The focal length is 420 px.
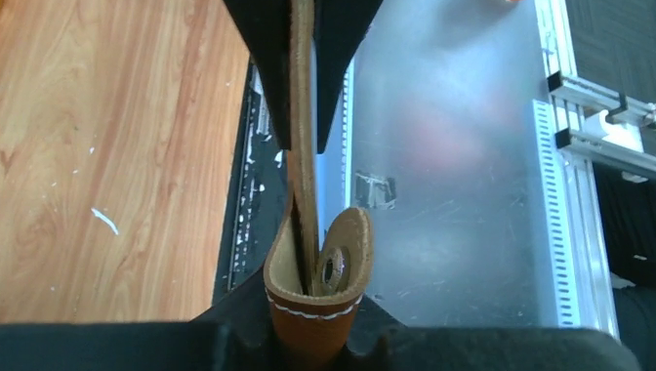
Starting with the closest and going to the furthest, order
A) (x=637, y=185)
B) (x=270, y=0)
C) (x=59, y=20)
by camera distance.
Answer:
(x=270, y=0) < (x=59, y=20) < (x=637, y=185)

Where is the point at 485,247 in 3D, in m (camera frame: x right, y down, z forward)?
(0.213, 0.084, 0.577)

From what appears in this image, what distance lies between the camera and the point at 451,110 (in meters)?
0.627

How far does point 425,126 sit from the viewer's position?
0.596 m

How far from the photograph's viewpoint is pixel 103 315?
14.24 inches

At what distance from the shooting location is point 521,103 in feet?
2.312

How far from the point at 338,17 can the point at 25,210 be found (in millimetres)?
388

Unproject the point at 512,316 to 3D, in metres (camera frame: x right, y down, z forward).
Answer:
(0.244, 0.174, 0.560)

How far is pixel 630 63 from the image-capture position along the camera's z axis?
269.8 cm

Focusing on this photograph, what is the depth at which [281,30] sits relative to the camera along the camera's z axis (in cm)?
8.8

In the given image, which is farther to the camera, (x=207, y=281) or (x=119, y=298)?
(x=207, y=281)

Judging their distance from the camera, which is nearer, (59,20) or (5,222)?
(5,222)

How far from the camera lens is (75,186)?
384 mm

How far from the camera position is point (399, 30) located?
63.3 centimetres

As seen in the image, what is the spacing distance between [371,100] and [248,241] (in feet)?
0.842

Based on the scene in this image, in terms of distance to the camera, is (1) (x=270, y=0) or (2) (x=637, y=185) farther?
(2) (x=637, y=185)

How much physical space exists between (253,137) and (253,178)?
50 millimetres

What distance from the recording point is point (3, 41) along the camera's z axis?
1.295 ft

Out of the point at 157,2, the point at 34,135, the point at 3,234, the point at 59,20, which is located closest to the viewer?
the point at 3,234

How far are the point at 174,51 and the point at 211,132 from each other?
10.2cm

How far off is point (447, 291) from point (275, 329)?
1.610 ft

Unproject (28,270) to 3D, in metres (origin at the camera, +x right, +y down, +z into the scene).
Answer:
(-0.258, 0.074, 0.347)

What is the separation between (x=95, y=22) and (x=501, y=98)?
578 millimetres
